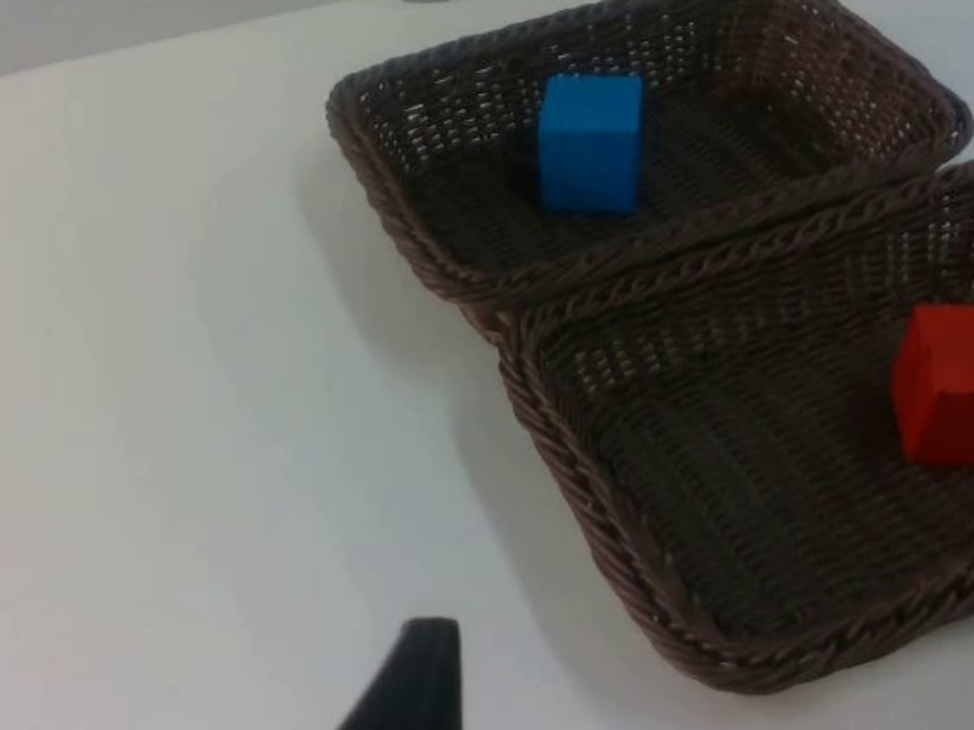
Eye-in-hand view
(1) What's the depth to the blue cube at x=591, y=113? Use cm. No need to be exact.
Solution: 54 cm
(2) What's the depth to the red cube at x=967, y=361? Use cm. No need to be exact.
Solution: 43 cm
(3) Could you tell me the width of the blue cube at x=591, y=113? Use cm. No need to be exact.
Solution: 5 cm
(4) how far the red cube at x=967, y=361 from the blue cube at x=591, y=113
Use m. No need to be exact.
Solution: 0.22 m
